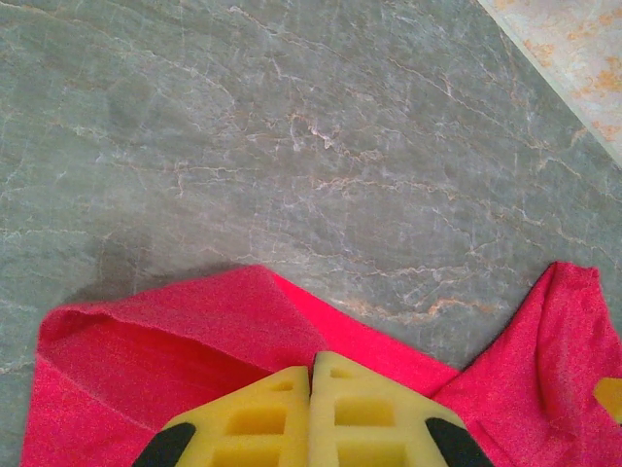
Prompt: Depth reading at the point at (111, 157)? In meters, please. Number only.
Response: 0.220

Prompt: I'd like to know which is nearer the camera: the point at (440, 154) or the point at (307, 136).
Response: point at (307, 136)

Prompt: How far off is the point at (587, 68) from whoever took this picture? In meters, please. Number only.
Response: 0.402

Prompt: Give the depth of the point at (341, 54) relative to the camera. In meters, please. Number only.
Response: 0.290

